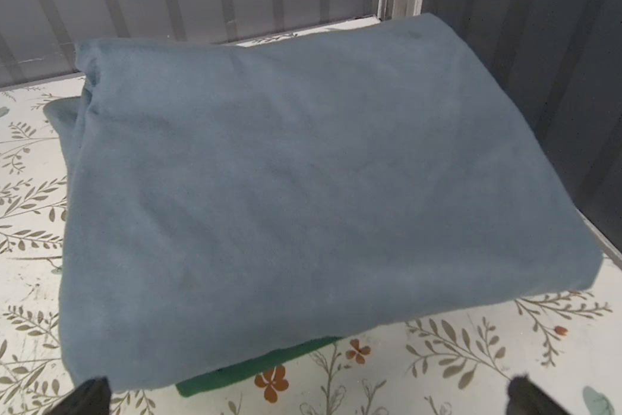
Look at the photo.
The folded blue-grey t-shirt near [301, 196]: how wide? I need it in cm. Approximately 24.4 cm.
